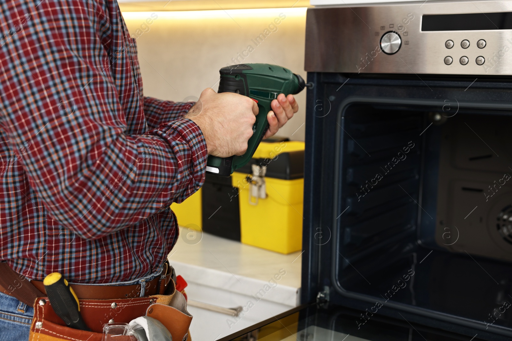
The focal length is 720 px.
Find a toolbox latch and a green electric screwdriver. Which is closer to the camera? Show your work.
Toolbox latch: at (257, 184), depth: about 153.1 cm
Green electric screwdriver: at (263, 95), depth: about 115.6 cm
Comparison: 115.6 < 153.1
Closer: green electric screwdriver
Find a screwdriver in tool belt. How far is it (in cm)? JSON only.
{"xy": [64, 300], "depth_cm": 98.5}
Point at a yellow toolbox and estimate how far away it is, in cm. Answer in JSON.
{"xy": [272, 197], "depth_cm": 152.9}
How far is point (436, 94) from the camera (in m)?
1.143
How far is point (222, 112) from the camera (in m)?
1.057
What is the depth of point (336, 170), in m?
1.244
